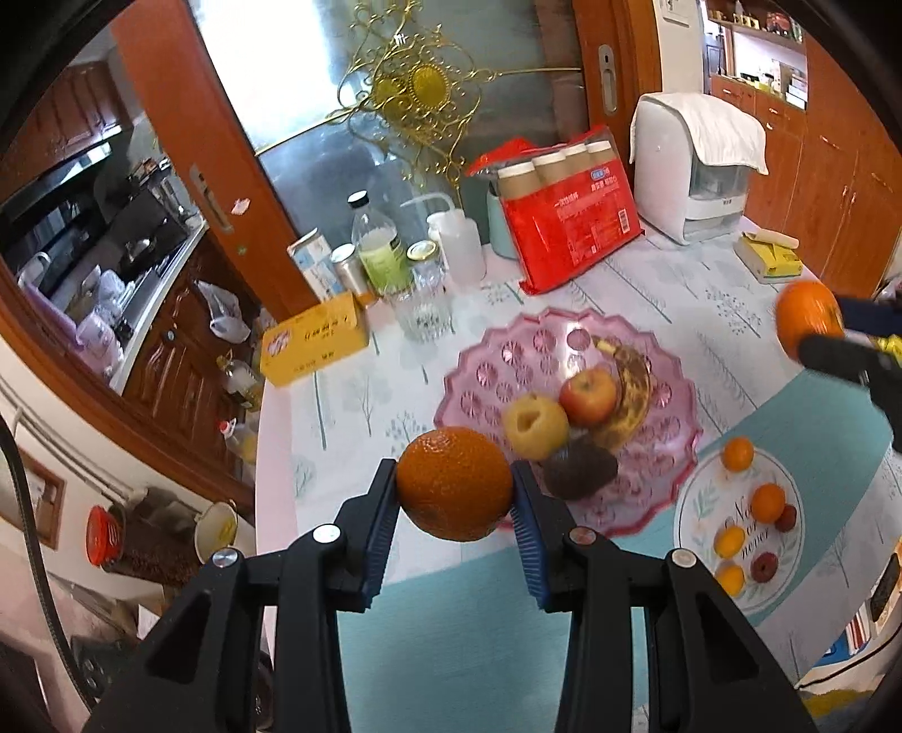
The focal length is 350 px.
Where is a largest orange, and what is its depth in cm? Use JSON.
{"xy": [455, 482], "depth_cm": 9.9}
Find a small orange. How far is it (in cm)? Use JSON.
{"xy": [737, 454], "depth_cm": 27.8}
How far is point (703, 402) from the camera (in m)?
0.354
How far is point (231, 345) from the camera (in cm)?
152.0
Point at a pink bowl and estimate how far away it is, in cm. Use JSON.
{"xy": [534, 354], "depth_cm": 41.7}
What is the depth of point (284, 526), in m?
0.386
